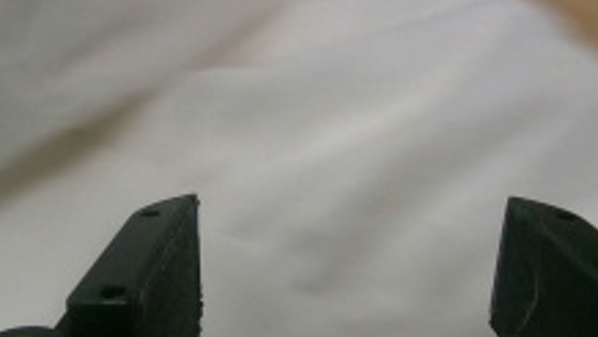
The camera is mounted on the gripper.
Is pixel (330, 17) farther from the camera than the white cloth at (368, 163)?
yes

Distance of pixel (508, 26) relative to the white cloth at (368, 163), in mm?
103 mm

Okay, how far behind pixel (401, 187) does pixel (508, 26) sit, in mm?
64 mm

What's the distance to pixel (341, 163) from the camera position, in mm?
205 mm

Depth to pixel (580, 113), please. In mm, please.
214 mm

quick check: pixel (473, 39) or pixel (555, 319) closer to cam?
pixel (555, 319)

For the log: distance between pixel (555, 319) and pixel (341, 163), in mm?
127 mm

